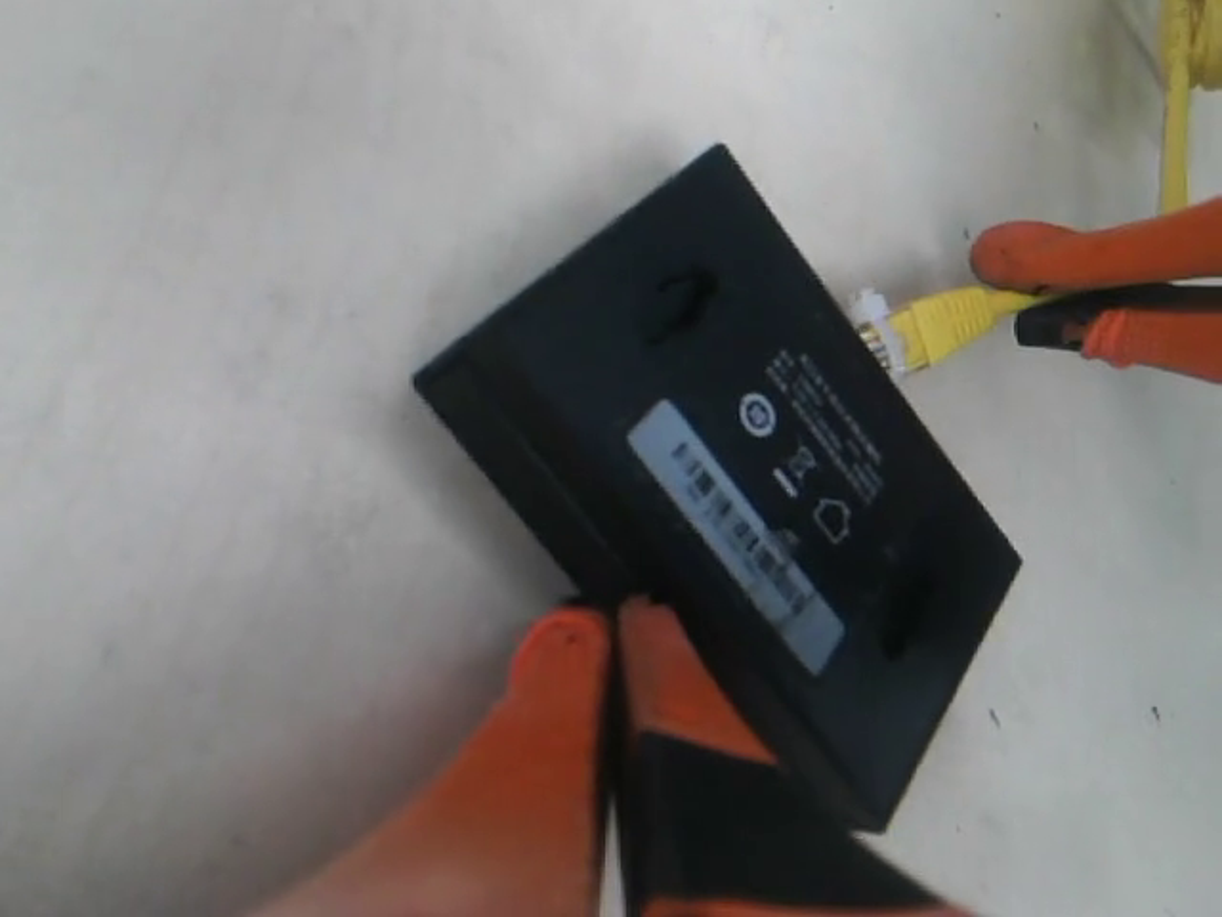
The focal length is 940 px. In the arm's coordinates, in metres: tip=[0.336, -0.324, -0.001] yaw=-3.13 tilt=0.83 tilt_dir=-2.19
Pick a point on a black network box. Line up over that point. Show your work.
Black network box: at (726, 447)
Where the gripper would land: (599, 668)
Error right in the image ≈ 0.006 m
Error up in the image ≈ 0.026 m
Image right, in the arm's axes = (cos(yaw), sin(yaw)) = (cos(-3.13), sin(-3.13)) = (-1.000, -0.012)
Image up, in the arm's axes = (-sin(yaw), cos(yaw)) = (0.012, -1.000)
Move = error right * image right + error up * image up = 0.006 * (-1.000, -0.012) + 0.026 * (0.012, -1.000) = (-0.006, -0.026) m
New position = tip + move = (0.336, -0.324) + (-0.006, -0.026) = (0.330, -0.350) m
Distance to move = sqrt((-0.006)^2 + (-0.026)^2) = 0.027 m
Lined up before the move (within 0.02 m)? 0.027 >= 0.02, so no
